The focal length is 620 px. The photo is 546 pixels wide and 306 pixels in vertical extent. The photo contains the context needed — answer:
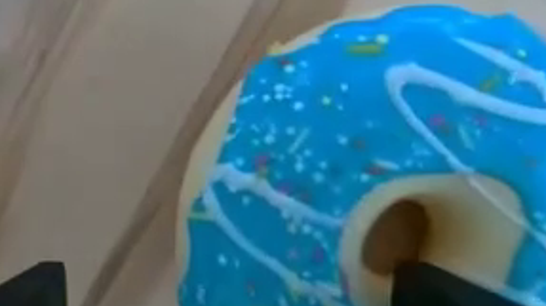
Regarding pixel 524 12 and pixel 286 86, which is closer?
pixel 286 86

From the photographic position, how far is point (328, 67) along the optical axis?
0.335 ft

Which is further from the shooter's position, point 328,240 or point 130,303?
point 130,303

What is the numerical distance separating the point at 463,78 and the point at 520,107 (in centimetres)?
1.1

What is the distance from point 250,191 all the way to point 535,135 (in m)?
0.05

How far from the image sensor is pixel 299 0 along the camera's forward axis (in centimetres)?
12.7

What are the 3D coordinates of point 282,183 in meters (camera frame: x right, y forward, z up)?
(0.001, 0.101, -0.005)

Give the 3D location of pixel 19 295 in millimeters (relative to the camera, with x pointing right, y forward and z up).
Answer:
(-36, 83, -20)

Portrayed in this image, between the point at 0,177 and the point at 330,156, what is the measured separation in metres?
0.07

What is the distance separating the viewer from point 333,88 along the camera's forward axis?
0.332ft

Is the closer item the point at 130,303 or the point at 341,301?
the point at 341,301

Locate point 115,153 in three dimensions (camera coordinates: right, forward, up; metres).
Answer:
(-0.032, 0.122, 0.000)

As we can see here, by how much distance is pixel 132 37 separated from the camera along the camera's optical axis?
119 mm

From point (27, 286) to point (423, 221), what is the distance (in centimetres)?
6.9

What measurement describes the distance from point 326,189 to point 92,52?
0.05 m

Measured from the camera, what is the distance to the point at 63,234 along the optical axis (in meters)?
0.12

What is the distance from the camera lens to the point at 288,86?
0.334 ft

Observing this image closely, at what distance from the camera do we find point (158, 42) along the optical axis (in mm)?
121

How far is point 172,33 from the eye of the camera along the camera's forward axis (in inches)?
4.77

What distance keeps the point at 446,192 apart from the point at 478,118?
0.01m

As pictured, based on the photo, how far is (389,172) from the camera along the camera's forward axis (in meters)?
0.10
